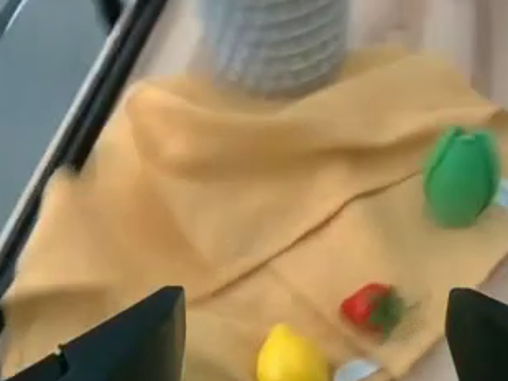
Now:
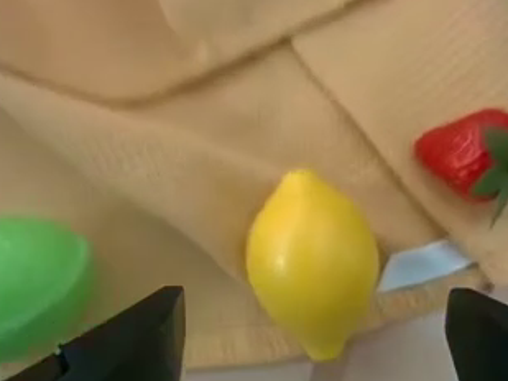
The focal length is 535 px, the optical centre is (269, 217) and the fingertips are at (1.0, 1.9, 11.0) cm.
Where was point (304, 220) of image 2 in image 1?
[284, 348]
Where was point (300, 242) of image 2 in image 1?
[283, 359]
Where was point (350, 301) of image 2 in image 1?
out of view
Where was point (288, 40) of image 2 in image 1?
[265, 263]
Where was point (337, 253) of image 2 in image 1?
[303, 363]
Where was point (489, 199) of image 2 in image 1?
[378, 329]
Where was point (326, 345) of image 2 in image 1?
out of view
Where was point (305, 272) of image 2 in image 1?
[288, 375]
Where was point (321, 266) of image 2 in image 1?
[296, 370]
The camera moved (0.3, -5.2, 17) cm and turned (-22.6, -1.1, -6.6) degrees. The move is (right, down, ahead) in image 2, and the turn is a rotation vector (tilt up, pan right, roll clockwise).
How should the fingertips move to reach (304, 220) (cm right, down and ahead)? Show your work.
Same point in image 1: (284, 348)
Lens distortion: small
Corrected for the turn = (284, 348) rotated by (22.6, 1.1, 6.6) degrees = (291, 136)
Parallax in y = 136 − 220 = -84 px
Pixels from centre = 136 − 217 = -81 px
Depth = (focal length × move down − pixels from centre × move ahead) / parallax = (535 × (-5.2) − (-81) × 17) / (-84) = (-2782 − (-1377)) / (-84) = -1405 / (-84) = 16.7 cm
Right of the camera = (x − centre x) × depth / focal length = (304 − 269) × 16.7 / 535 = 1.1 cm
Down from the camera = (y − centre y) × depth / focal length = (220 − 217) × 16.7 / 535 = 0.1 cm
From the fingertips = (right, down, depth) − fingertips = (1.1, 0.1, 16.7) − (1.0, 1.9, 11.0) = (0.1, -1.8, 5.7) cm
Between the fingers? no
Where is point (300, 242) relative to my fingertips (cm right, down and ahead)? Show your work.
Same point in image 1: (283, 359)
Lens distortion: small
Corrected for the turn = (283, 359) rotated by (22.6, 1.1, 6.6) degrees = (289, 146)
Parallax in y = 146 − 242 = -96 px
Pixels from centre = 146 − 217 = -71 px
Depth = (focal length × move down − pixels from centre × move ahead) / parallax = (535 × (-5.2) − (-71) × 17) / (-96) = (-2782 − (-1207)) / (-96) = -1575 / (-96) = 16.4 cm
Right of the camera = (x − centre x) × depth / focal length = (300 − 269) × 16.4 / 535 = 1.0 cm
Down from the camera = (y − centre y) × depth / focal length = (242 − 217) × 16.4 / 535 = 0.8 cm
From the fingertips = (right, down, depth) − fingertips = (1.0, 0.8, 16.4) − (1.0, 1.9, 11.0) = (0.0, -1.1, 5.4) cm
Between the fingers? no
